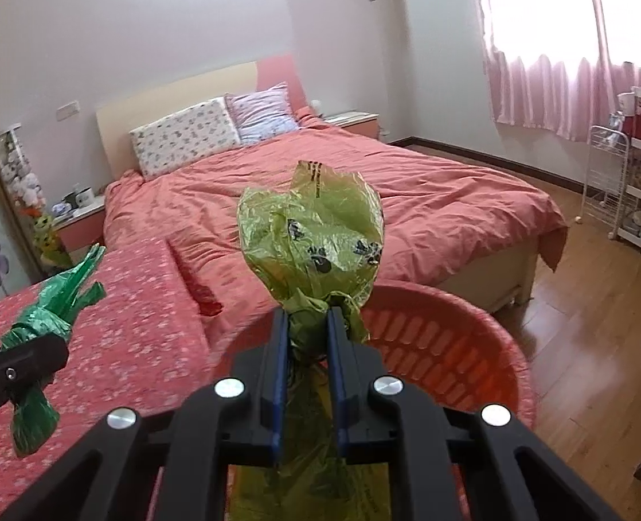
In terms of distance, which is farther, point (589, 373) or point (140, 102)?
point (140, 102)

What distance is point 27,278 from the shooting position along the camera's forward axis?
1.895 m

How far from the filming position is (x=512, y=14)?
1711mm

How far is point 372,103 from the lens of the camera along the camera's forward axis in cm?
293.6

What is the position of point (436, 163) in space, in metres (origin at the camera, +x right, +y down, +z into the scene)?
(0.487, -0.396, 1.376)

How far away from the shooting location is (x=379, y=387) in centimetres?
7.6

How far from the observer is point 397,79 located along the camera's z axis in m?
2.950

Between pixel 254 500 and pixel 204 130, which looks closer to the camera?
pixel 254 500

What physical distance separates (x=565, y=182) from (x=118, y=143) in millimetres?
3103

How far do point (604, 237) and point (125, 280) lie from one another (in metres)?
2.116

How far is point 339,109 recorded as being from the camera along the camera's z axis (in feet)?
9.219

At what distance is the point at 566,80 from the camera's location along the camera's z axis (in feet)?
5.223

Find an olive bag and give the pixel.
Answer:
(309, 237)

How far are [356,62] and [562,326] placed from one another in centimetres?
260.3

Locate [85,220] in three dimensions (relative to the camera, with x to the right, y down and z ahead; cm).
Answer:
(-147.6, -22.7, 185.6)

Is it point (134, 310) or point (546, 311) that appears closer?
point (134, 310)

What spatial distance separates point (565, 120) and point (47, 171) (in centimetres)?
355.7

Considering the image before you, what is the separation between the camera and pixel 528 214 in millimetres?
969

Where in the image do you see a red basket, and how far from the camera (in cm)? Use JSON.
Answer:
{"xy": [471, 348], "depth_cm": 33.0}
